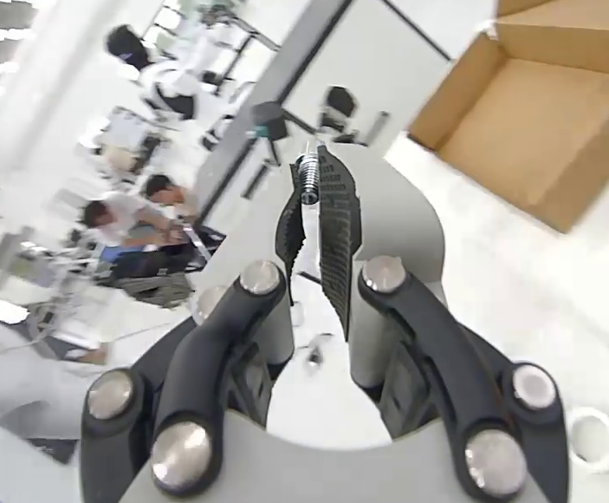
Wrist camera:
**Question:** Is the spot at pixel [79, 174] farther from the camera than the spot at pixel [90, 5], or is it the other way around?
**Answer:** spot at pixel [79, 174]

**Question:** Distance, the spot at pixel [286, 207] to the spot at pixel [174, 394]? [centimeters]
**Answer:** 5.2

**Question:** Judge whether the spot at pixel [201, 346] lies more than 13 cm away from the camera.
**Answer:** no

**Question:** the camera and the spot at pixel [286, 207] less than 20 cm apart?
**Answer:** yes

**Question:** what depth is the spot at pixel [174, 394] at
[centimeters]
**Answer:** 7.2

